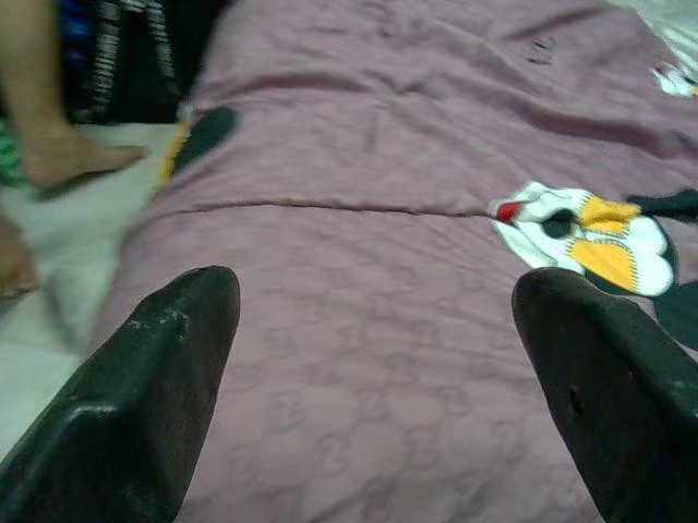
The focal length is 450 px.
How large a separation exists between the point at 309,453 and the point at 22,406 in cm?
63.7

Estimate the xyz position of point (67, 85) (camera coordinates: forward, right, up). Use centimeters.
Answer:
(97.5, -63.1, 38.4)

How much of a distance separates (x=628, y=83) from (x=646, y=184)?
0.590 feet

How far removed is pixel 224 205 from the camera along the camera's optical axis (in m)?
0.265

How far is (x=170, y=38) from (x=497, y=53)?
77.0cm

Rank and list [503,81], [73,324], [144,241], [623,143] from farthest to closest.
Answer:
[73,324] > [503,81] > [623,143] > [144,241]

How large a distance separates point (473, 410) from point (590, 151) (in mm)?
247

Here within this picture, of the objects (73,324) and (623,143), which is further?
(73,324)

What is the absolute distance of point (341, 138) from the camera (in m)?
0.313

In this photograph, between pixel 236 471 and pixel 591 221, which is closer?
pixel 236 471

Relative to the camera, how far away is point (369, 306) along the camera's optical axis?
0.680 feet

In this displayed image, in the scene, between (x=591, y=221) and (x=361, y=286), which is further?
(x=591, y=221)

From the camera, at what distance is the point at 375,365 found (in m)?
0.185

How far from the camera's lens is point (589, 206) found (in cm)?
26.8

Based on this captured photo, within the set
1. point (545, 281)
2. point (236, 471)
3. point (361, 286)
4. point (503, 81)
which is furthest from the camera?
point (503, 81)

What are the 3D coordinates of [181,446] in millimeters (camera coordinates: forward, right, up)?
(69, -27, -29)

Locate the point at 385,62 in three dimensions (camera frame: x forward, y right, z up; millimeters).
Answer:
(391, 29, 174)

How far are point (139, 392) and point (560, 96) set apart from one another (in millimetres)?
399

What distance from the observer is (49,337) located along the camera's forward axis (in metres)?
0.681

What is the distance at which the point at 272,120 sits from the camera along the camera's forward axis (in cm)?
32.9

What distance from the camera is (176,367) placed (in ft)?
0.215

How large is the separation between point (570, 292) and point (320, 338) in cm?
12.7

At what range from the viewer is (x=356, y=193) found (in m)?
0.271
